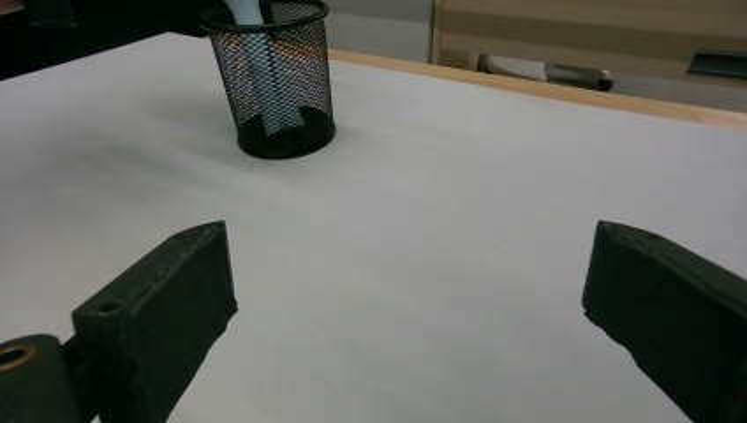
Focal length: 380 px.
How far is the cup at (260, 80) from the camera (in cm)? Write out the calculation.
Physical span ≈ 7.7 cm
Opposite edges: (222, 82), (329, 77)
Apparent span = sqrt((329 - 222)^2 + (82 - 77)^2) = 107 px
Distance from the camera = focal length * physical span / apparent span = 380 * 7.7 / 107 = 27.3 cm
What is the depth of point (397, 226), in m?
0.234
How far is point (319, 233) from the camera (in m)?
0.231
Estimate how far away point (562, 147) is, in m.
0.299
